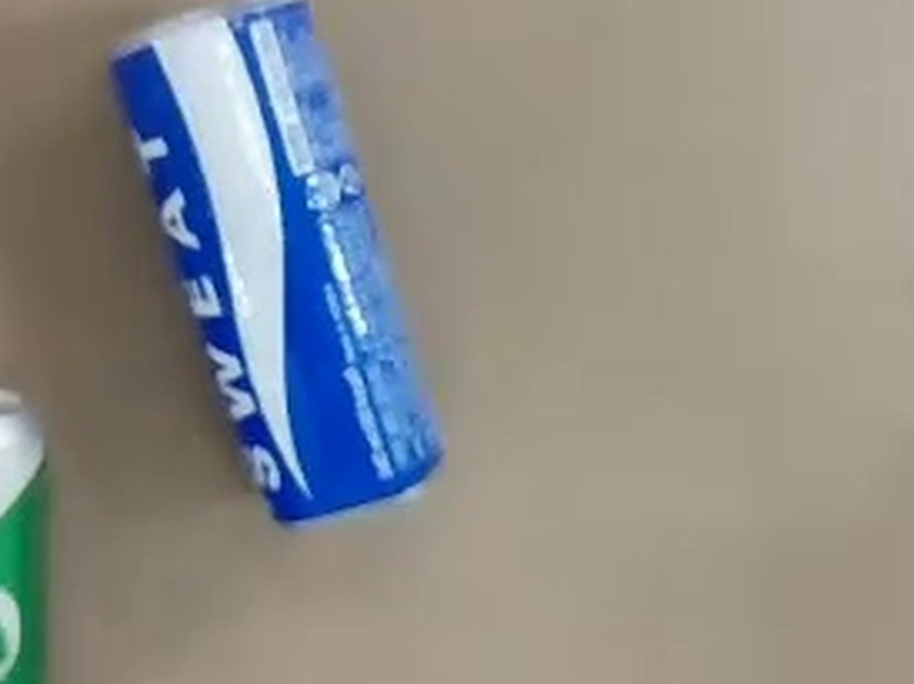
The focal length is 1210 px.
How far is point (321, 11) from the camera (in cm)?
32.2
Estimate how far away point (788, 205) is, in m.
0.42
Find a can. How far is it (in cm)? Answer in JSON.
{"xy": [225, 91], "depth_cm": 27.4}
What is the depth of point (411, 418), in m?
0.32
